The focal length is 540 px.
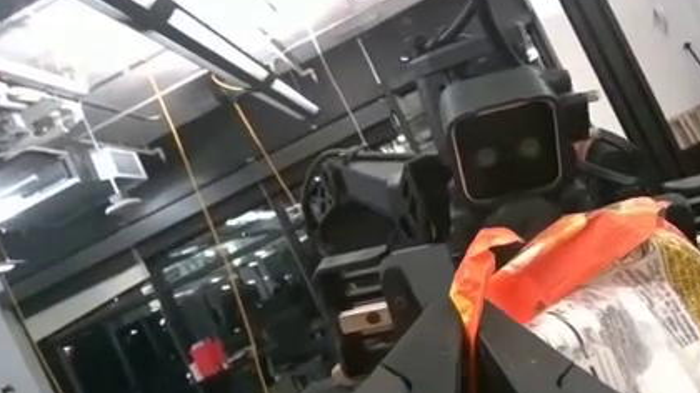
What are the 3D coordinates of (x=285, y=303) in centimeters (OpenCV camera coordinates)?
(-54.5, 94.0, 476.0)

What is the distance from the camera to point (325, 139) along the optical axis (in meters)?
4.905

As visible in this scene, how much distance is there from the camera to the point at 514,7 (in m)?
4.855

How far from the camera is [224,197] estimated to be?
4961 mm

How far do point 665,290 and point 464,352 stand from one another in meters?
0.057

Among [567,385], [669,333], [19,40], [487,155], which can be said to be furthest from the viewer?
[19,40]

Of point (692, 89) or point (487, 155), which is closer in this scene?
point (487, 155)

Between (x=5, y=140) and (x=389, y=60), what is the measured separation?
2.988 m

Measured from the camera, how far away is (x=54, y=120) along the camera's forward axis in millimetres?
4059

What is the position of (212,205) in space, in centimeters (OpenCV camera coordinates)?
(-119.7, 8.9, 496.5)

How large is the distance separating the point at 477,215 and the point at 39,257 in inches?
223.58

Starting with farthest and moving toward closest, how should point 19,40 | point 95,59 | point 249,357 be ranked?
1. point 249,357
2. point 95,59
3. point 19,40

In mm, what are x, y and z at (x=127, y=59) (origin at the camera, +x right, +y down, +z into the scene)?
(-1527, -949, 4012)

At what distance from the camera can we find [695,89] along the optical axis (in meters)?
4.212

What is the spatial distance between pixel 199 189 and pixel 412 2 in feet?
8.397

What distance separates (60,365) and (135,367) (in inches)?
26.02

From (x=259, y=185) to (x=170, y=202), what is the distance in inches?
31.55

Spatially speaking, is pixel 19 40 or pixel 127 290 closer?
pixel 19 40

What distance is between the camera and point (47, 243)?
5138mm

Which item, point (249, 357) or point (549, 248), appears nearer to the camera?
point (549, 248)

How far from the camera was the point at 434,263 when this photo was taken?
208 millimetres

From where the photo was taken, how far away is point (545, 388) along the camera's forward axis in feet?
0.209

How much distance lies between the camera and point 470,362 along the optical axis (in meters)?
0.085
